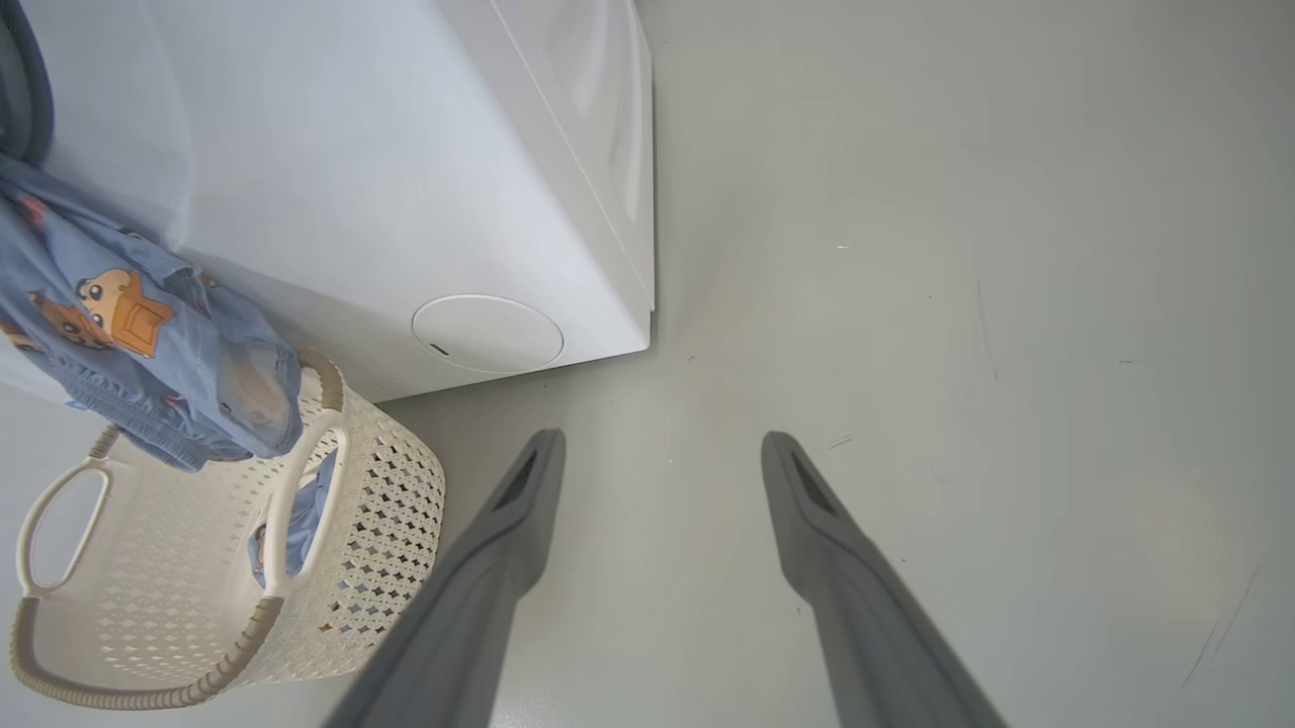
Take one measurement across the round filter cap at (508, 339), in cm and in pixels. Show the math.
True size ≈ 10.9 cm
Edges: (413, 315), (564, 353)
Size in pixels = sqrt((564 - 413)^2 + (353 - 315)^2) = 156 px
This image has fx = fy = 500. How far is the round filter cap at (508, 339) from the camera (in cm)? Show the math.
Distance = focal length * true size / size in pixels = 500 * 10.9 / 156 = 34.9 cm
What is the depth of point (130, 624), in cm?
37.6
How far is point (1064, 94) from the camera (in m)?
0.382
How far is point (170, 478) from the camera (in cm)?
42.4
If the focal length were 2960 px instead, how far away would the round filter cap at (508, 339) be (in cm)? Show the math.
Distance = focal length * true size / size in pixels = 2960 * 10.9 / 156 = 206.8 cm
